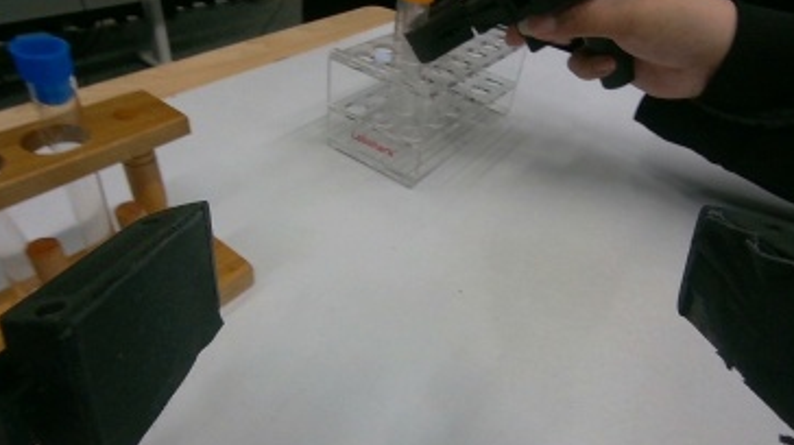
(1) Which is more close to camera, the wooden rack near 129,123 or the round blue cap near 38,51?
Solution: Looks like the round blue cap.
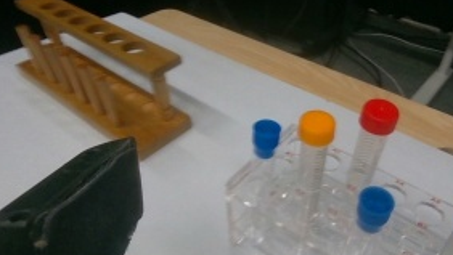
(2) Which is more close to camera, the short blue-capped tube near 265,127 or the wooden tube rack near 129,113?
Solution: Looks like the short blue-capped tube.
